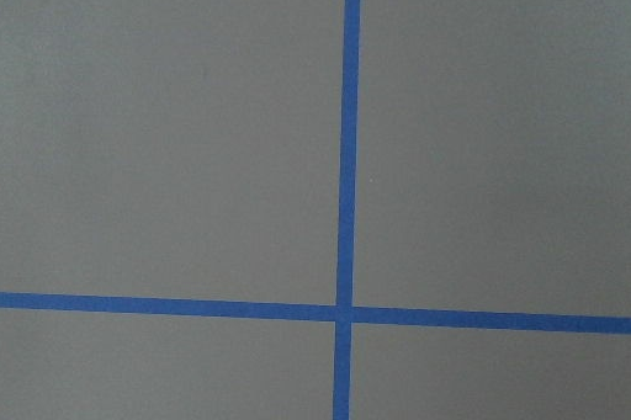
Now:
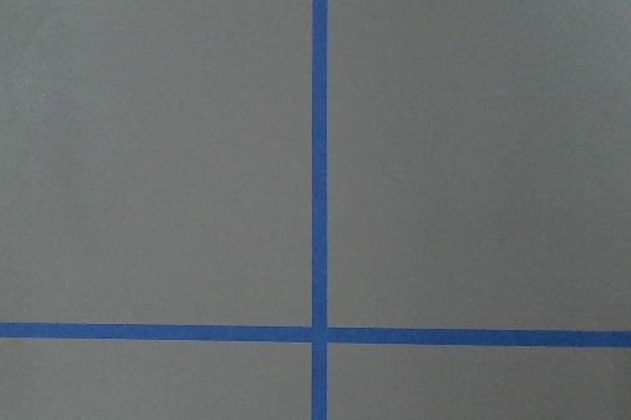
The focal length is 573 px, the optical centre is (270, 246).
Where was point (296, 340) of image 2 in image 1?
[319, 319]
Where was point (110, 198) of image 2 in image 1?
[129, 167]
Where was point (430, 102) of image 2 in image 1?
[465, 76]
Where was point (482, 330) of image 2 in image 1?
[512, 313]
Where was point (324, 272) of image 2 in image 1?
[350, 250]
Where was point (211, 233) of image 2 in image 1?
[233, 206]
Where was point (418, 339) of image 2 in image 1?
[445, 321]
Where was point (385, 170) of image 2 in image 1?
[416, 145]
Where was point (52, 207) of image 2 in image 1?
[68, 174]
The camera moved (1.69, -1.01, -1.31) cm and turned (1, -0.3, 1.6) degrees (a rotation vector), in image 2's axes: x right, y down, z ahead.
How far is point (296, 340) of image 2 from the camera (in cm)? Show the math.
In image 1: (319, 319)
Lens distortion: small
Corrected for the turn = (319, 319) rotated by (-1, 0.3, -1.6) degrees = (324, 328)
Disparity in x = 324 − 296 = 28 px
Pixels from centre = 324 − 270 = 54 px
Depth = (focal length × move right − pixels from centre × move ahead) ÷ disparity = (573 × 1.69 − 54 × (-1.31)) ÷ 28 = (968.37 − (-70.74)) ÷ 28 = 1039.11 ÷ 28 = 37.1 cm
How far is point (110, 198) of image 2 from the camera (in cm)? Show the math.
In image 1: (129, 167)
Lens distortion: small
Corrected for the turn = (129, 167) rotated by (-1, 0.3, -1.6) degrees = (130, 181)
Disparity in x = 130 − 110 = 20 px
Pixels from centre = 130 − 270 = -140 px
Depth = (focal length × move right − pixels from centre × move ahead) ÷ disparity = (573 × 1.69 − (-140) × (-1.31)) ÷ 20 = (968.37 − 183.4) ÷ 20 = 784.97 ÷ 20 = 39.2 cm
